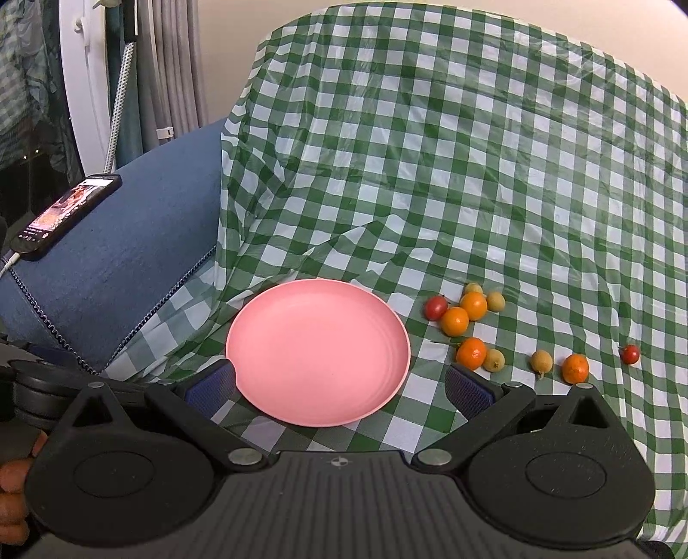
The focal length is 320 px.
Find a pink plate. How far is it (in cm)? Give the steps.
Location: (318, 327)
Edge pixels: (226, 341), (409, 364)
Apparent size = √((409 − 226)² + (364 − 341)²) = 184 px
True size ≈ 19.7 cm
Depth = focal length × true size / apparent size = 320 × 19.7 / 184 = 34.3 cm
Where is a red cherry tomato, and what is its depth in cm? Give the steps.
Location: (437, 307)
Edge pixels: (426, 319), (443, 296)
Apparent size = √((443 − 426)² + (319 − 296)²) = 29 px
True size ≈ 3.7 cm
Depth = focal length × true size / apparent size = 320 × 3.7 / 29 = 40.8 cm
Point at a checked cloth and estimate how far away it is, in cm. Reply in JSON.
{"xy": [473, 150], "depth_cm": 51.1}
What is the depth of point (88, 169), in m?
0.78
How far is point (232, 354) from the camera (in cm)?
32.5
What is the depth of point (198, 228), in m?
0.39
